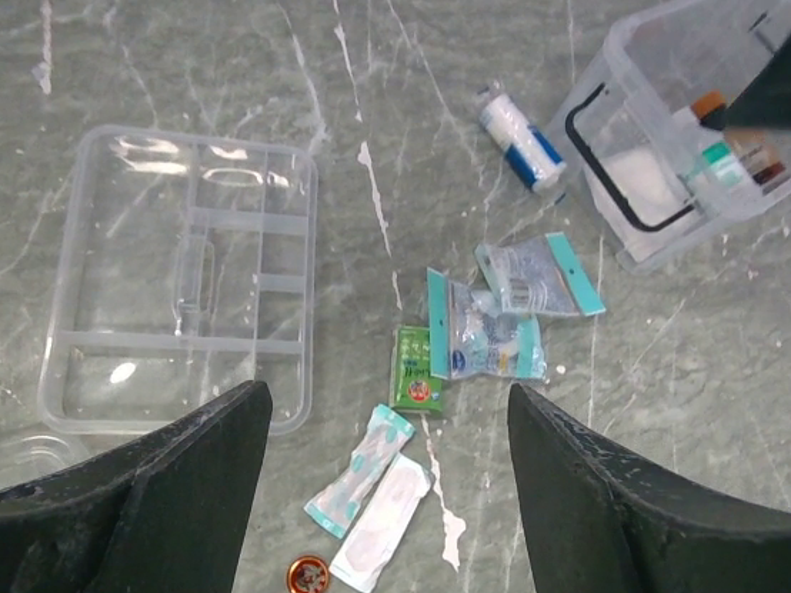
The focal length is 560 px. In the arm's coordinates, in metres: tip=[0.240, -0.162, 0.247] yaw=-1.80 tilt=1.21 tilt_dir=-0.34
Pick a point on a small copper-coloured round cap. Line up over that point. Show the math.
Small copper-coloured round cap: at (307, 575)
Going straight down, the gripper lands at: (317, 471)
Error right in the image ≈ -0.003 m
Error up in the image ≈ -0.062 m
Image right, in the arm's axes = (cos(yaw), sin(yaw)) = (cos(-1.80), sin(-1.80)) = (-0.227, -0.974)
Image up, in the arm's axes = (-sin(yaw), cos(yaw)) = (0.974, -0.227)
Move = error right × image right + error up × image up = -0.003 × (-0.227, -0.974) + (-0.062) × (0.974, -0.227) = (-0.060, 0.017) m
New position = tip + move = (0.240, -0.162) + (-0.060, 0.017) = (0.180, -0.145) m
Distance to move = √((-0.060)² + 0.017²) = 0.062 m
Lined up to begin with (within 0.02 m)? 0.062 ≥ 0.02, so no
